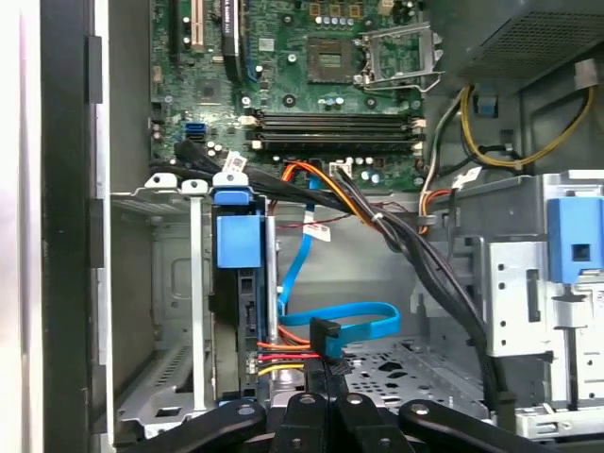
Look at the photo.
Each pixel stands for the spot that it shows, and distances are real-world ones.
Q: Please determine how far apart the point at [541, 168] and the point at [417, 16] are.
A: 18.3 cm.
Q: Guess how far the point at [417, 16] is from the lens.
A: 35.0 cm.
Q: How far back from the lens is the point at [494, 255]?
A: 19.9 cm.
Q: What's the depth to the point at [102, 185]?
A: 17.3 cm.
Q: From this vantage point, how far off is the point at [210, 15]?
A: 32.7 cm.
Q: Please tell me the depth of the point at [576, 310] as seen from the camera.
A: 19.9 cm.
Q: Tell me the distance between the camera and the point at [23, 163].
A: 33.0 cm.
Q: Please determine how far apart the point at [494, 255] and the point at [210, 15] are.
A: 30.2 cm.
